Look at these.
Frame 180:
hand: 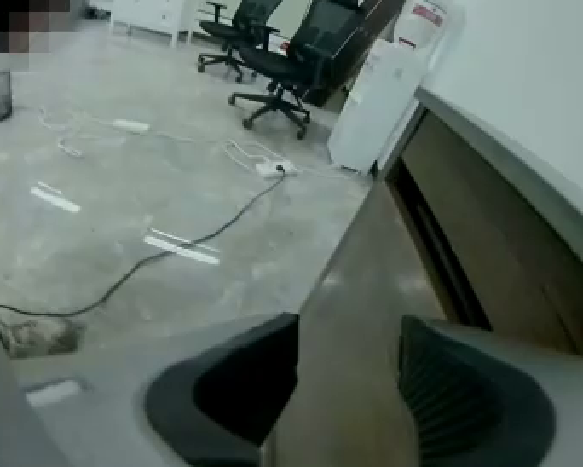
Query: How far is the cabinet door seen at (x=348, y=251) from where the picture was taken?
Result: 10.7 inches.
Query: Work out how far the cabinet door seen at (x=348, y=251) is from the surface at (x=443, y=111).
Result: 6.8 inches.
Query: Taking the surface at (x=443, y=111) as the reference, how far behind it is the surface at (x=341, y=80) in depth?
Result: 77.0 inches.
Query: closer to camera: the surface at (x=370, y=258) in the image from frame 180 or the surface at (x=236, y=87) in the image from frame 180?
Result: The surface at (x=370, y=258) in the image from frame 180.
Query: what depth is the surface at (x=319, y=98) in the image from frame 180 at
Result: 87.7 inches.
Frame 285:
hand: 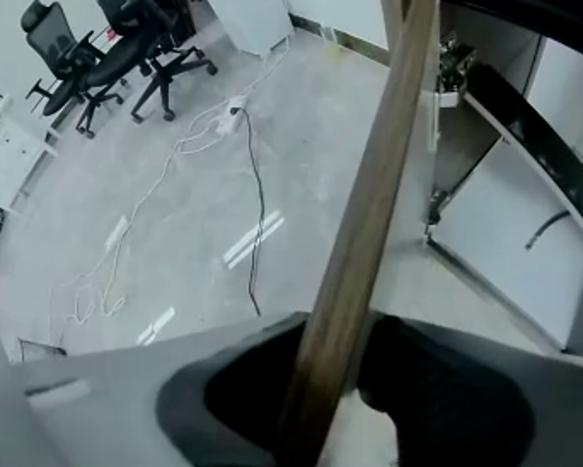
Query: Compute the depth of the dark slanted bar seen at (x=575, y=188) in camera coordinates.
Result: 6.7 inches.
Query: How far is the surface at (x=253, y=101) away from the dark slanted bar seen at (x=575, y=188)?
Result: 46.5 inches.
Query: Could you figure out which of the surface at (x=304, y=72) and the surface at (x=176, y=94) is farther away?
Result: The surface at (x=176, y=94).
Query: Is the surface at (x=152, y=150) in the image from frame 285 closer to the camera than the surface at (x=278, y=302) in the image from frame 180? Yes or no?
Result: No.
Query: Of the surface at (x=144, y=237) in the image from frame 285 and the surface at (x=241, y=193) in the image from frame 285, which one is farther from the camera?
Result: The surface at (x=144, y=237) in the image from frame 285.
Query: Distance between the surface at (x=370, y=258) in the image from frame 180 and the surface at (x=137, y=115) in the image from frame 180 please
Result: 60.3 inches.
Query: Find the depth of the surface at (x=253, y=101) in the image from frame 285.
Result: 42.8 inches.
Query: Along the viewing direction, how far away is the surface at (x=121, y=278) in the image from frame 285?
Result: 41.6 inches.
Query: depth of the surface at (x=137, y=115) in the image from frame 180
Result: 49.5 inches.
